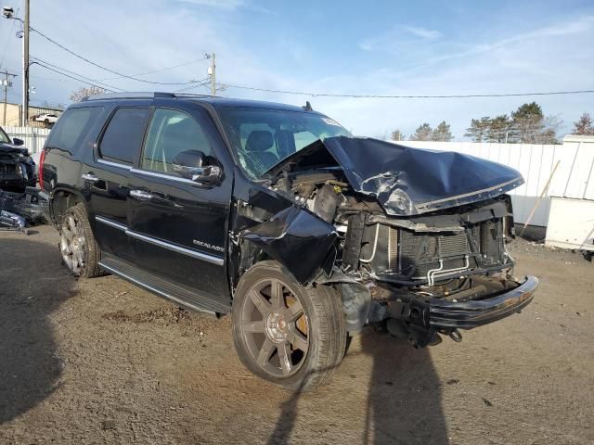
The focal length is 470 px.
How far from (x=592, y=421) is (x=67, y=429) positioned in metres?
3.24

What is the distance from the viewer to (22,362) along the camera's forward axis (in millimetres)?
3502

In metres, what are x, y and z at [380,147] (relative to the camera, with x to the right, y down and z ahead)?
(0.60, -0.54, 3.39)

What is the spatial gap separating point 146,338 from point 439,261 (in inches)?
99.4

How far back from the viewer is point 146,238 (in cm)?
418

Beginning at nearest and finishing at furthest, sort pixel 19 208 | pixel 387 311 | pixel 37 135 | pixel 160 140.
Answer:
pixel 387 311
pixel 160 140
pixel 19 208
pixel 37 135

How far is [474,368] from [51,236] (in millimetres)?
7149

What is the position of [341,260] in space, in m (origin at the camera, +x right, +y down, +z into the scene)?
(0.28, 0.25, 3.05)

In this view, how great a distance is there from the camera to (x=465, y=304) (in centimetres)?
288

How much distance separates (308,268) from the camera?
2.85 metres

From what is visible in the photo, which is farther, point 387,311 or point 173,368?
point 173,368

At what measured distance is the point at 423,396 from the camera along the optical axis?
3.29 metres

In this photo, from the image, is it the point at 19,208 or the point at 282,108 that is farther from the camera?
the point at 19,208

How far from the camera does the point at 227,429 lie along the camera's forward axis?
9.23 ft

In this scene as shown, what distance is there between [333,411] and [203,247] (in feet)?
5.00

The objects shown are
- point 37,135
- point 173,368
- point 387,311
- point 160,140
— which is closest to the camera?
point 387,311

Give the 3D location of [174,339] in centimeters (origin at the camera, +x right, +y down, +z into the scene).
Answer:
(-105, 101, 405)

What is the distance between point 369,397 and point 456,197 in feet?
4.83

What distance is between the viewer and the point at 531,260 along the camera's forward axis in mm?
8016

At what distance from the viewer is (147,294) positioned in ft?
17.1

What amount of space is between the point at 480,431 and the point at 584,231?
704cm

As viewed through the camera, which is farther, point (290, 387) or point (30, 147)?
point (30, 147)

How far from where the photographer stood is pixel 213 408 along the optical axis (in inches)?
120
